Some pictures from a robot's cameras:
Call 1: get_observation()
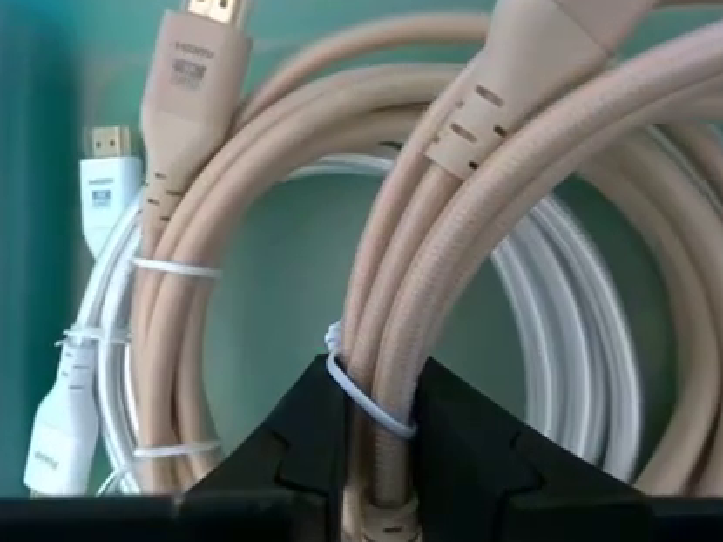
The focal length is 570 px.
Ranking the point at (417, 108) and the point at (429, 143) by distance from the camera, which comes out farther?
point at (417, 108)
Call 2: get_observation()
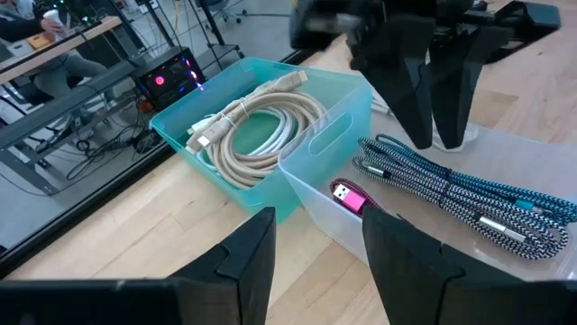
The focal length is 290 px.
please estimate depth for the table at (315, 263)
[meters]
0.254
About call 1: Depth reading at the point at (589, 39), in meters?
0.079
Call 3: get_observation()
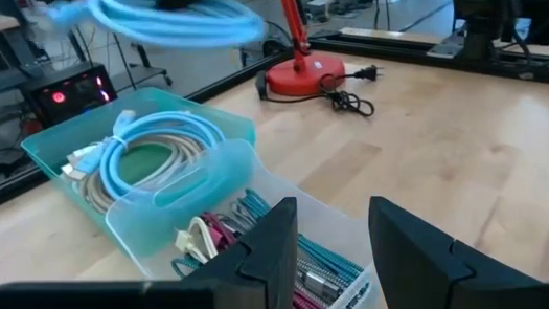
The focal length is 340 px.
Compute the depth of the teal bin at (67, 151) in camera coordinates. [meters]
0.486
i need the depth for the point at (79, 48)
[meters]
3.079
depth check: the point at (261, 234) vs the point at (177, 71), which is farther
point at (177, 71)
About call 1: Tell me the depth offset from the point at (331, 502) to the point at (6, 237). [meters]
0.088
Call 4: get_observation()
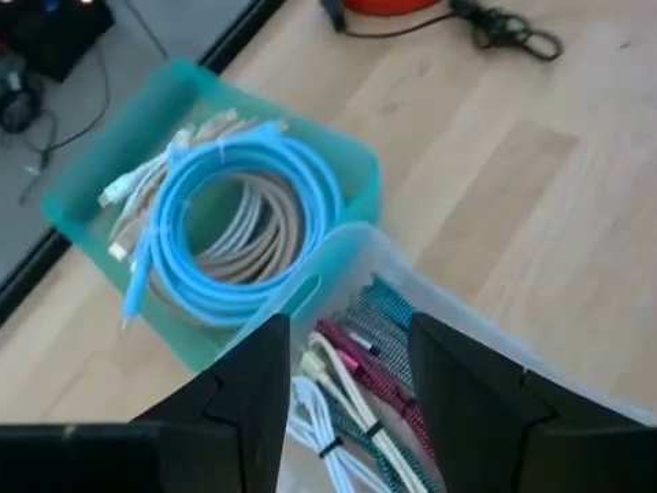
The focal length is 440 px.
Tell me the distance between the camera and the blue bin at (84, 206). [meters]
0.417
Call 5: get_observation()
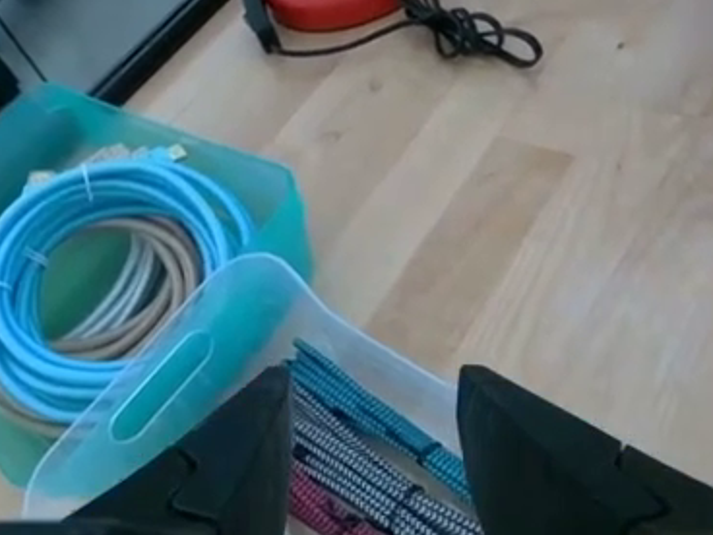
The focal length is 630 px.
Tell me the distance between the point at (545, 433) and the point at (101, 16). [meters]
2.945
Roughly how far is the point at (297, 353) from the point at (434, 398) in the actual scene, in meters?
0.068
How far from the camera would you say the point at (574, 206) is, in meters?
0.339
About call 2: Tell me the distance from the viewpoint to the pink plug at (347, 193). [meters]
0.266
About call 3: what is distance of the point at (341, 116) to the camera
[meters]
0.514
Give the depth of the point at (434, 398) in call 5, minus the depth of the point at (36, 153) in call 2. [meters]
-2.054
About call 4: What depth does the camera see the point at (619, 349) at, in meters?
0.275
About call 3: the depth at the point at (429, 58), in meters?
0.614
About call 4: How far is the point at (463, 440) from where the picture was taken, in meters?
0.078
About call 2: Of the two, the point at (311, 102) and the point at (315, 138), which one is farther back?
point at (311, 102)
